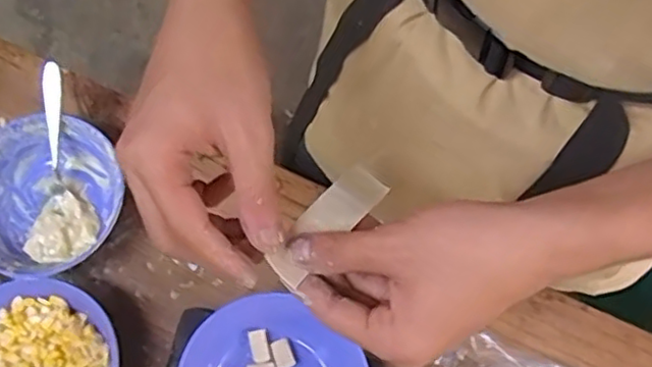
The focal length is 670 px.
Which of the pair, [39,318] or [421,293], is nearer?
[421,293]

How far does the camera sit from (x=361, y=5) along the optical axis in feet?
1.49

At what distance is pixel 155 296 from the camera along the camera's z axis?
23.32 inches

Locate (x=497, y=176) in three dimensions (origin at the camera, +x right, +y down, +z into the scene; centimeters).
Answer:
(10.8, -0.3, 43.2)

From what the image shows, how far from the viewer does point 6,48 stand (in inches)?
26.77

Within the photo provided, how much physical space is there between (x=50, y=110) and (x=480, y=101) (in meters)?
0.40

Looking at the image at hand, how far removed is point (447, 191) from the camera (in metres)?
0.48

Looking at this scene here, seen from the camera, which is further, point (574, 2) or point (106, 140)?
point (106, 140)

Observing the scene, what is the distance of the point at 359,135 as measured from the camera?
49.2cm

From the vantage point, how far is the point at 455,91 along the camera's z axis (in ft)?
1.31

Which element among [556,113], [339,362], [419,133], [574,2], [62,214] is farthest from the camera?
[62,214]

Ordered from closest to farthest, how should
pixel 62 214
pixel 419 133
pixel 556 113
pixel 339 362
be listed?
pixel 556 113 → pixel 419 133 → pixel 339 362 → pixel 62 214

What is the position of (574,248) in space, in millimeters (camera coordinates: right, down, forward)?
(106, 28, 294)

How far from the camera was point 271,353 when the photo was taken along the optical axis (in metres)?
0.55

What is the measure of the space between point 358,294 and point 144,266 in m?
0.31

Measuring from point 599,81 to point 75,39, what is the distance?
1.66 meters

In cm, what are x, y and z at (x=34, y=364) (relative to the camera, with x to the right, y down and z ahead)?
(-25.3, 15.6, 55.3)

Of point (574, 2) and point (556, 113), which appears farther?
point (556, 113)

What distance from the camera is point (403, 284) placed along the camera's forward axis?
31.1 cm

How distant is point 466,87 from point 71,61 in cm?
153.3

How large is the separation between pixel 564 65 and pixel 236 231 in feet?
0.60

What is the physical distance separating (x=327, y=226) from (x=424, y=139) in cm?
12.8

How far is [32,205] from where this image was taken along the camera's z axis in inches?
24.70
